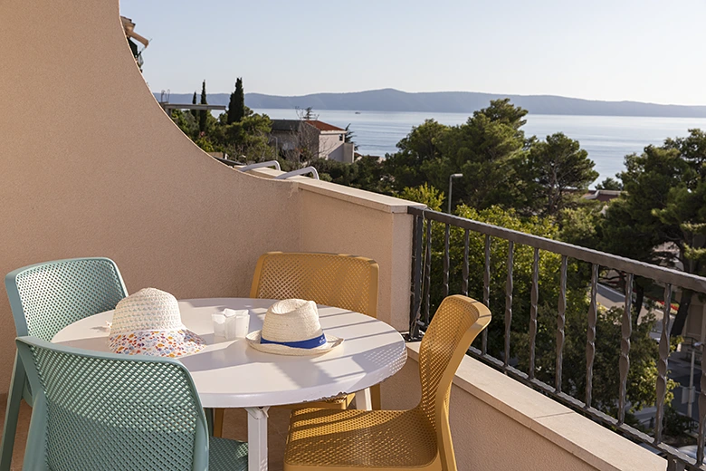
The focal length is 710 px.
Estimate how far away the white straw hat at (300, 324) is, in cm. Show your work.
Opposite edges: (246, 339), (343, 339)
Actual size ≈ 26.2 cm
Apparent size = 343 - 246 = 97 px
Distance = focal length × actual size / apparent size = 710 × 26.2 / 97 = 191.8 cm
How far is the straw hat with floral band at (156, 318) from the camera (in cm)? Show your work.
Opposite edges: (108, 343), (205, 343)
Actual size ≈ 25.4 cm
Apparent size = 205 - 108 = 97 px
Distance = focal length × actual size / apparent size = 710 × 25.4 / 97 = 185.9 cm
